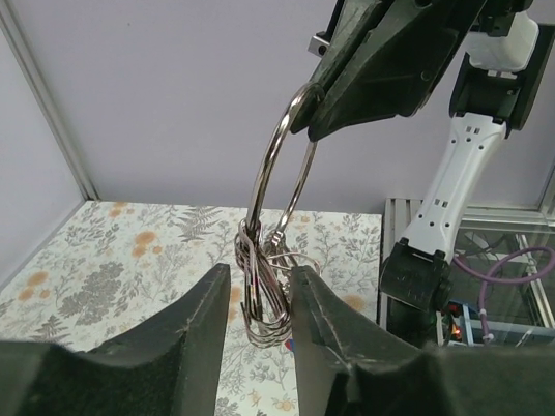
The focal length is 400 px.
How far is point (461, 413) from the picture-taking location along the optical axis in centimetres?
3.0

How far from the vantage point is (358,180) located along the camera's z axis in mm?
848

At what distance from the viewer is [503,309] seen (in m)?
0.617

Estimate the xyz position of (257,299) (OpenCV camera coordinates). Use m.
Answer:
(-0.008, 0.035, 0.153)

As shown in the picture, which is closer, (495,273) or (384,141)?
(495,273)

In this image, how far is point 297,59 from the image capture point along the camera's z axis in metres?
0.730

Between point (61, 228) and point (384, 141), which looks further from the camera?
point (61, 228)

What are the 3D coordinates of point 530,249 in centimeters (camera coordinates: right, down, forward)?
(42.1, 7.0, 67.2)

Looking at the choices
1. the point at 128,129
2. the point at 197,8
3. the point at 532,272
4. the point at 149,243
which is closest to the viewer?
the point at 532,272

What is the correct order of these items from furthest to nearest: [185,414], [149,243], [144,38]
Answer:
[149,243] → [144,38] → [185,414]

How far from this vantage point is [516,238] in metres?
0.746

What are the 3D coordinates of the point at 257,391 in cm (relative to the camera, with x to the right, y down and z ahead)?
(-2.8, 25.2, 54.0)

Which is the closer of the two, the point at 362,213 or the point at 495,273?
the point at 495,273

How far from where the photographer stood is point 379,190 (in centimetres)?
85.1

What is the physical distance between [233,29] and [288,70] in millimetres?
120

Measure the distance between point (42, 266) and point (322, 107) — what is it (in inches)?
31.96

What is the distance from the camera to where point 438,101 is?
2.361 ft

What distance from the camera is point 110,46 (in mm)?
785

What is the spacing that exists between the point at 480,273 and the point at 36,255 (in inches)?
34.13

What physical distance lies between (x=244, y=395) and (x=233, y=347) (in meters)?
0.082

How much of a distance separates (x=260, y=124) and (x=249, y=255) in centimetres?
69.6

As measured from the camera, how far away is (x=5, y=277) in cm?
79.0

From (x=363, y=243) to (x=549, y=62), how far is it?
1.356 feet
